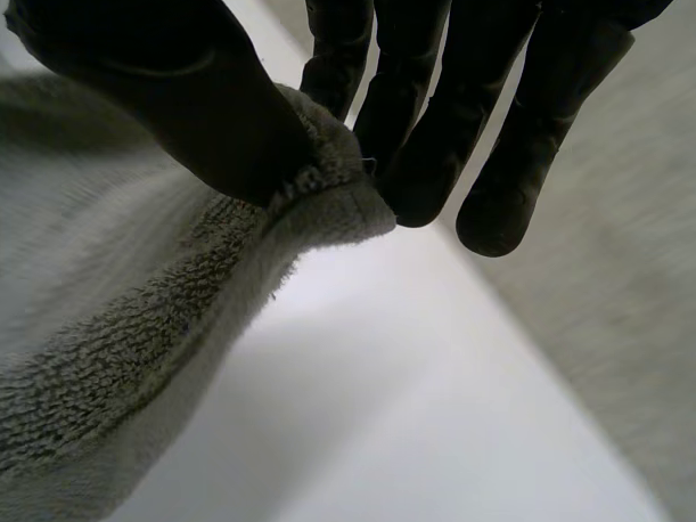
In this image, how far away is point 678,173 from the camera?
46.8cm

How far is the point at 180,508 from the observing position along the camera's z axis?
9.48 inches

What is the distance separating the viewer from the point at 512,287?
60.5 cm

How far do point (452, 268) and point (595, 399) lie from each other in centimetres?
24.2

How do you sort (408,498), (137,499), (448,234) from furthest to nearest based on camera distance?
(448,234), (408,498), (137,499)

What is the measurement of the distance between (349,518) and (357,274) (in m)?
0.231

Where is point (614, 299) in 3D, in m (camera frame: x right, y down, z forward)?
(0.317, 0.045, 0.530)

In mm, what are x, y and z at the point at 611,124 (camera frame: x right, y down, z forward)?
(295, -153, 497)

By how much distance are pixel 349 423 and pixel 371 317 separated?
11.9 centimetres

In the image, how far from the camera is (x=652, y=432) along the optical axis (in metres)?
0.530

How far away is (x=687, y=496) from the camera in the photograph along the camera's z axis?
51.9 cm

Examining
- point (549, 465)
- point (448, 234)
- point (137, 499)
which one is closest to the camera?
point (137, 499)

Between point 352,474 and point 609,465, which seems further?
point 609,465

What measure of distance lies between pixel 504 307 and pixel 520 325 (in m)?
0.032

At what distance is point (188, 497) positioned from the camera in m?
0.247

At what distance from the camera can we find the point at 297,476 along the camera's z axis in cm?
28.9

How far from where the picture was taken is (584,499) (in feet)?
1.535

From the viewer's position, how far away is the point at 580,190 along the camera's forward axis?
0.531m

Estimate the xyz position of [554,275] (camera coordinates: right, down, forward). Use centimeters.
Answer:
(26.2, 1.8, 56.9)

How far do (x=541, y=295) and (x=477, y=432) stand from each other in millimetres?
236

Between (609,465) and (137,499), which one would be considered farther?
(609,465)

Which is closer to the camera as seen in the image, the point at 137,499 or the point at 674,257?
the point at 137,499

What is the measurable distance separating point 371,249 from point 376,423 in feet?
0.703
